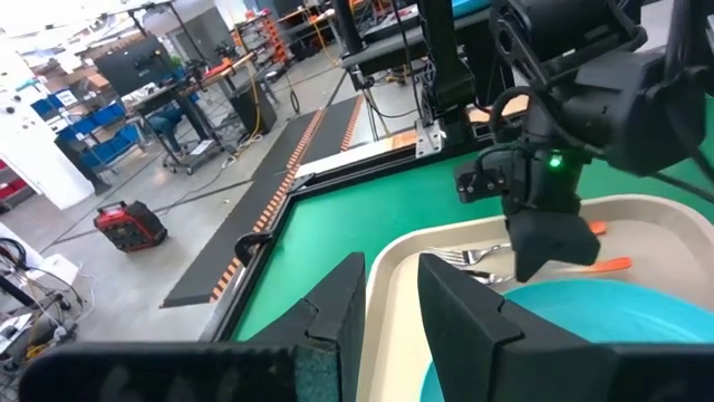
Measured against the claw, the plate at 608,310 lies right.
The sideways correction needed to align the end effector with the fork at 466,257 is 0.137 meters right.
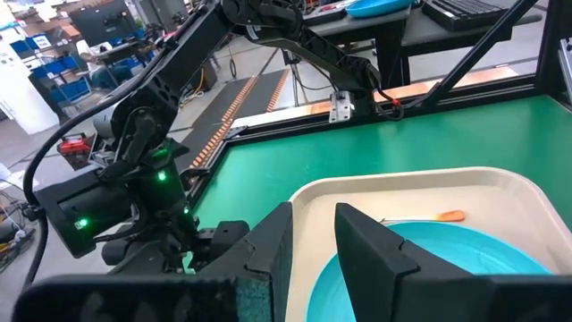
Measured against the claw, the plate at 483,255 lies right.
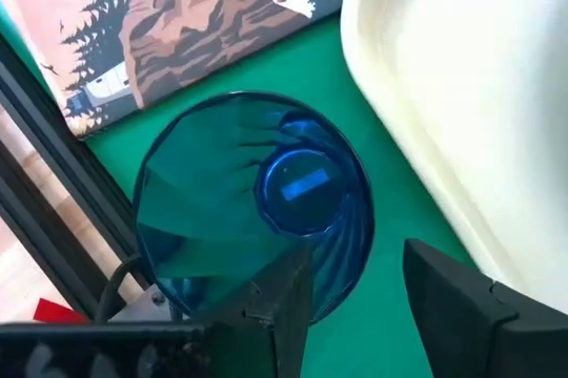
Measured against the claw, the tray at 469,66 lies right.
